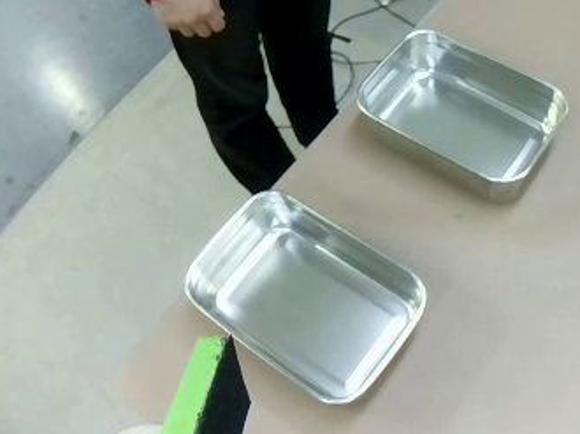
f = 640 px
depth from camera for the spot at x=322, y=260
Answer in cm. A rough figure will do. 57 cm.
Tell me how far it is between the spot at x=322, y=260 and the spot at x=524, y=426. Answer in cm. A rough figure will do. 23 cm.
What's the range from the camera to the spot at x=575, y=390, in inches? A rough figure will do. 19 in.
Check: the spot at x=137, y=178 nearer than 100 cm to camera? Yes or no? No.
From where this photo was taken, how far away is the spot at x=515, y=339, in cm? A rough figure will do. 52 cm.
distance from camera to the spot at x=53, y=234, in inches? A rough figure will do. 71 in.
